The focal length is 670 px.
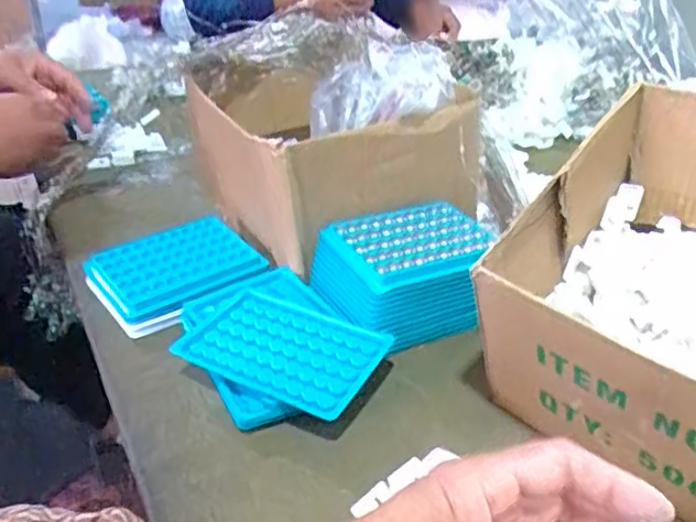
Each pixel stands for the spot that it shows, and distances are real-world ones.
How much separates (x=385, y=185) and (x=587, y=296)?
180 millimetres

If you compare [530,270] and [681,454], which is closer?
[681,454]

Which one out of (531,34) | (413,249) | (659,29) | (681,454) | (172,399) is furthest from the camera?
(531,34)

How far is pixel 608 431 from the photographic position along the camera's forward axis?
1.324 ft

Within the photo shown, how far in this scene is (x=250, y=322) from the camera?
50.3cm

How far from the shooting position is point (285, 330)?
49.7 centimetres

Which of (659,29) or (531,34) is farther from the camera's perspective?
(531,34)

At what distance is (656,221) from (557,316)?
20.0 cm

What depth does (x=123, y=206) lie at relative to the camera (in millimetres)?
720

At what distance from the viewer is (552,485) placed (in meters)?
0.259

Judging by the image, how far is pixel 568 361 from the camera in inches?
14.92

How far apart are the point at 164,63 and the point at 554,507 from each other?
0.724 meters

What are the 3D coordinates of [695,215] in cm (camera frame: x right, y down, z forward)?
(25.4, -3.3, 49.3)

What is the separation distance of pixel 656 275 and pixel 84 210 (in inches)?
21.92

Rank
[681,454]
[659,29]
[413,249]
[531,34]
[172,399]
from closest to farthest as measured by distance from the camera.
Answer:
[681,454]
[172,399]
[413,249]
[659,29]
[531,34]

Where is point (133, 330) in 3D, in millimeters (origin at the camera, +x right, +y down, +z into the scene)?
(-168, 55, 527)

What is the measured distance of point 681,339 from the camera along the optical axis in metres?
0.461

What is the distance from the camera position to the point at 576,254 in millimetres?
503

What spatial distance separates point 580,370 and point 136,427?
285 mm

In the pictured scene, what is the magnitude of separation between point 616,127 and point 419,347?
8.64 inches

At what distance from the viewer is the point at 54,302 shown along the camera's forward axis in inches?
29.20

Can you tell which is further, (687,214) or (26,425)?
(26,425)

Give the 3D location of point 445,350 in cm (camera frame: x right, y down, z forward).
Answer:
(7.9, 7.2, 54.4)
